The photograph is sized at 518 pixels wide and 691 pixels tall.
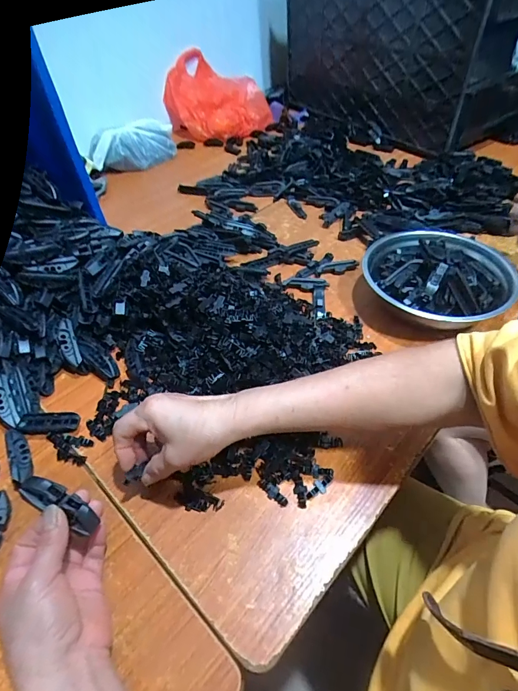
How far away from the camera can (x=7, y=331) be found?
49.6 centimetres

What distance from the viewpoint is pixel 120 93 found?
1.078 meters

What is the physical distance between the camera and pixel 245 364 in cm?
45.6

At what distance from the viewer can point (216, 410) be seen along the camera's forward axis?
1.117ft

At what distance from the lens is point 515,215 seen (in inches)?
22.05

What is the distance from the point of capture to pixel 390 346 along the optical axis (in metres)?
0.524

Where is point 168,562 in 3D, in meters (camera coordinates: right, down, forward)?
(-0.085, 0.202, 0.353)

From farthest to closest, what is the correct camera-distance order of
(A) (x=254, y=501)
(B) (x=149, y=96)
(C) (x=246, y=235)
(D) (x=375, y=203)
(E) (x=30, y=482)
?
(B) (x=149, y=96)
(D) (x=375, y=203)
(C) (x=246, y=235)
(A) (x=254, y=501)
(E) (x=30, y=482)

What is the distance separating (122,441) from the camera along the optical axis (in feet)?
1.210

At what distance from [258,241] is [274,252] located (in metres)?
0.043

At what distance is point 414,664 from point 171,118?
127.7 centimetres

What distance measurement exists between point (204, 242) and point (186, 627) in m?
0.544

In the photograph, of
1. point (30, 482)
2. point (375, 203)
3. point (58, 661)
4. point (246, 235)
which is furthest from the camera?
point (375, 203)

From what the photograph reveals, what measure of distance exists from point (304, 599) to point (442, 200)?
0.713m

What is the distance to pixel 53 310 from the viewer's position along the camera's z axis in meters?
0.565

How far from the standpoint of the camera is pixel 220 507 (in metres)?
0.383

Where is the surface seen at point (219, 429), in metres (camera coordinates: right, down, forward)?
(-0.035, 0.074, 0.336)

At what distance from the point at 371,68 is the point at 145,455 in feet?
3.623

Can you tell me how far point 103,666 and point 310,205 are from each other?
770 millimetres

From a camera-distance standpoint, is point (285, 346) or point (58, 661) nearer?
point (58, 661)

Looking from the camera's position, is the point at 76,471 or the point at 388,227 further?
the point at 388,227

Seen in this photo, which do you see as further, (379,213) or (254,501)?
(379,213)

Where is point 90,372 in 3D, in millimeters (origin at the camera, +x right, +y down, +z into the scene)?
(-225, 37, 509)
